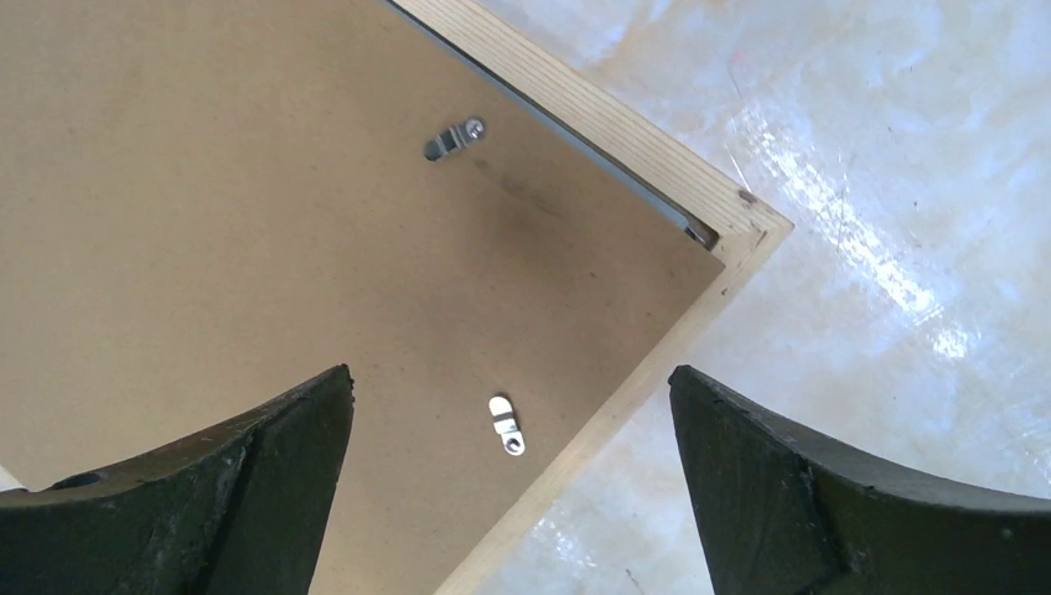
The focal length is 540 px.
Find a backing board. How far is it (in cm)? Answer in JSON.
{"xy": [246, 247], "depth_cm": 23.6}
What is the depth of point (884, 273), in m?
0.172
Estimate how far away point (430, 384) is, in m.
0.225
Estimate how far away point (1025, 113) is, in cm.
15.4
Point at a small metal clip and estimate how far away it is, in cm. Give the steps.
Position in the image: (465, 133)
Edges: (425, 154), (483, 123)
Size in pixels = √((483 − 425)² + (154 − 123)²) = 66 px
Real size ≈ 2.5 cm
Distance = focal length × real size / size in pixels = 540 × 2.5 / 66 = 20.5 cm
